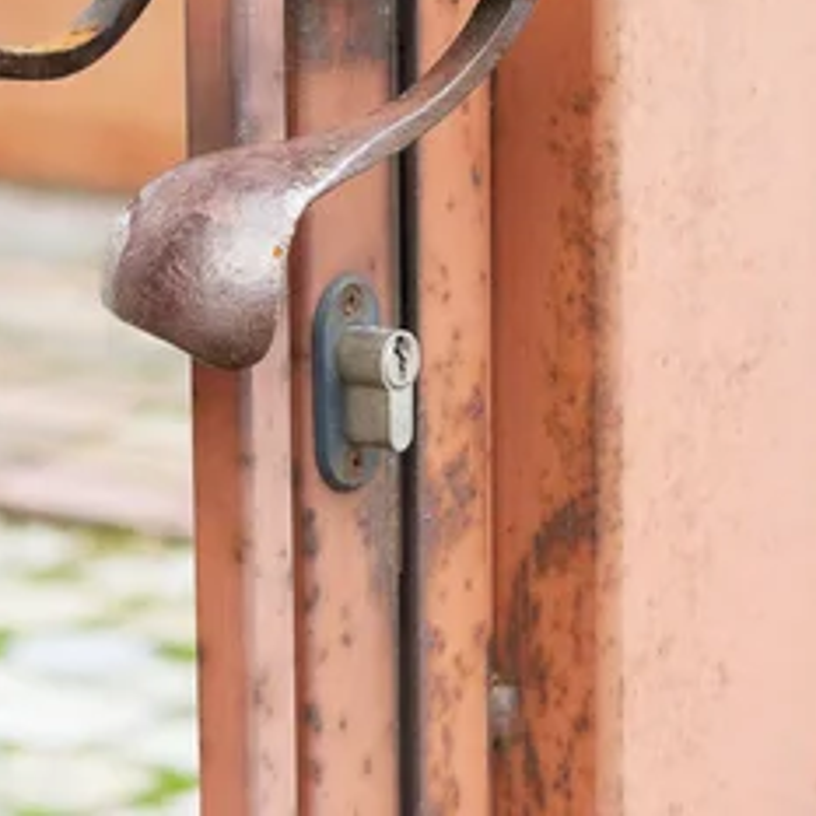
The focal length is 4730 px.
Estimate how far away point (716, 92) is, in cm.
140.2
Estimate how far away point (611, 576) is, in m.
1.369
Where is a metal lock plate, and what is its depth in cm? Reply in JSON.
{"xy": [358, 383], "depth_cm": 130.8}
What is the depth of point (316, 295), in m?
1.301
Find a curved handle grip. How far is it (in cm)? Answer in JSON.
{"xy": [267, 187], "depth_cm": 121.2}
